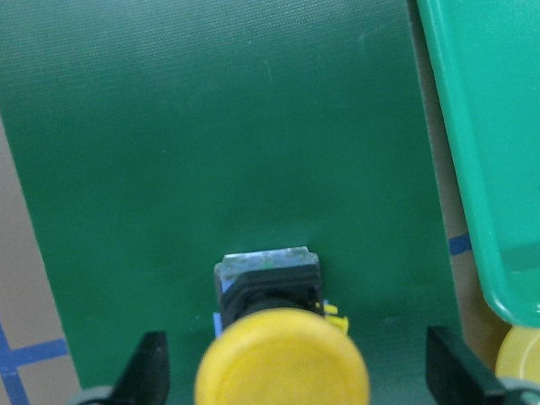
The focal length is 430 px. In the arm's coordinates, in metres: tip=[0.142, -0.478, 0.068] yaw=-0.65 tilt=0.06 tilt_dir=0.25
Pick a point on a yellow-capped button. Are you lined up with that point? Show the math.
Yellow-capped button: at (280, 357)
Where the gripper would land: (294, 338)
Error right in the picture ~ -0.008 m
Error up in the picture ~ 0.014 m (measured in the arm's xy plane; from this camera angle, the point appears below the landing spot)
Picture right, in the arm's axes = (cos(yaw), sin(yaw)) = (cos(-0.65), sin(-0.65)) = (0.796, -0.605)
Picture up, in the arm's axes = (-sin(yaw), cos(yaw)) = (0.605, 0.796)
Move = error right * picture right + error up * picture up = -0.008 * (0.796, -0.605) + 0.014 * (0.605, 0.796) = (0.002, 0.016) m
Goal = tip + move = (0.142, -0.478) + (0.002, 0.016) = (0.144, -0.462) m
Length of the move = sqrt(0.002**2 + 0.016**2) = 0.016 m
Lined up (within 0.02 m)? 0.016 < 0.02, so yes
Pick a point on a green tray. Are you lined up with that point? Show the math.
Green tray: at (487, 16)
Where the gripper would land: (294, 338)
Error right in the picture ~ 0.107 m
Error up in the picture ~ 0.137 m
Picture right, in the arm's axes = (cos(yaw), sin(yaw)) = (cos(-0.65), sin(-0.65)) = (0.796, -0.605)
Picture up, in the arm's axes = (-sin(yaw), cos(yaw)) = (0.605, 0.796)
Move = error right * picture right + error up * picture up = 0.107 * (0.796, -0.605) + 0.137 * (0.605, 0.796) = (0.168, 0.044) m
Goal = tip + move = (0.142, -0.478) + (0.168, 0.044) = (0.310, -0.434) m
Length of the move = sqrt(0.168**2 + 0.044**2) = 0.174 m
Lined up (within 0.02 m)? 0.174 >= 0.02, so no
